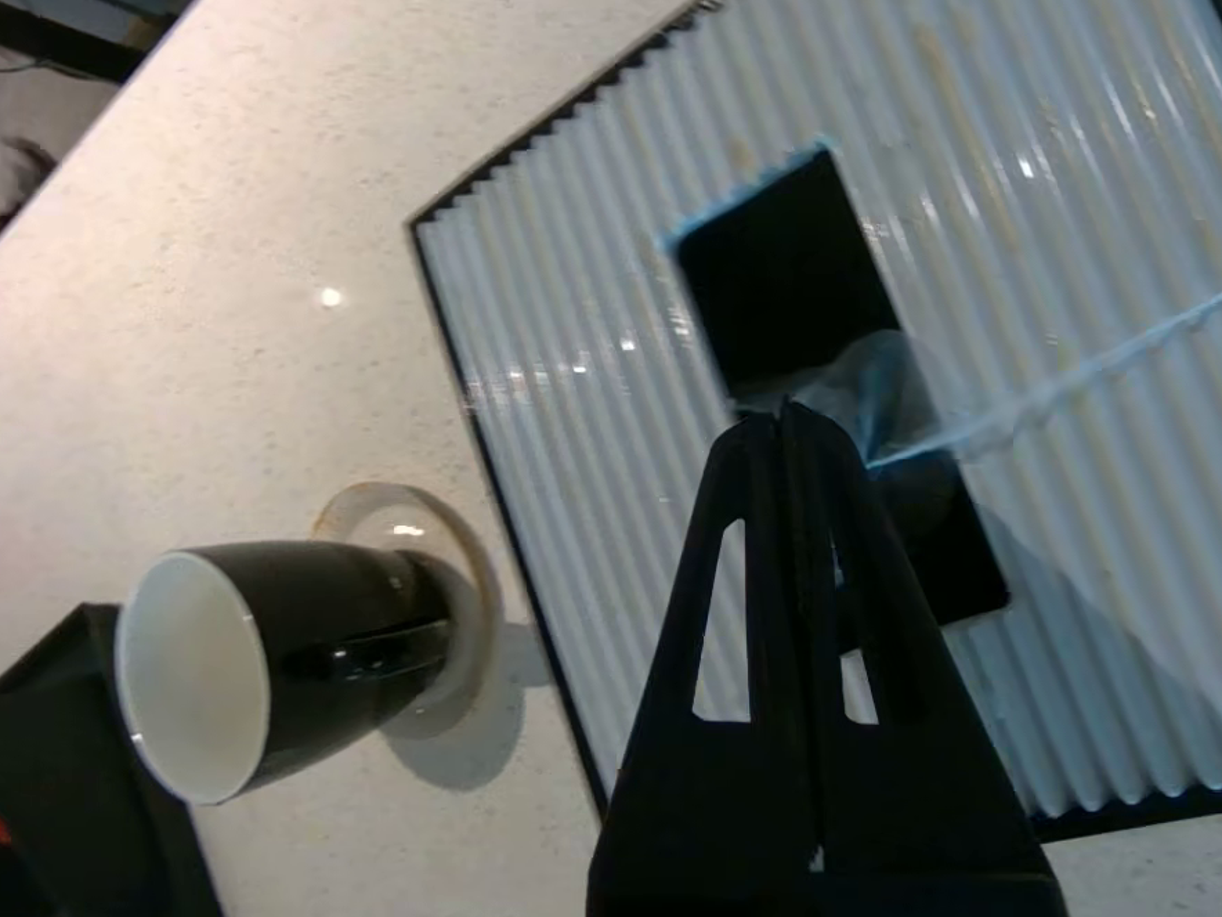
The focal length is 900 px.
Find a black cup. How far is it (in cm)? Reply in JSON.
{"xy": [277, 634], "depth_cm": 29.7}
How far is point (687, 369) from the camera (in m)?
0.137
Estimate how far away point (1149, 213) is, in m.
0.101
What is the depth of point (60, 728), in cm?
46.6
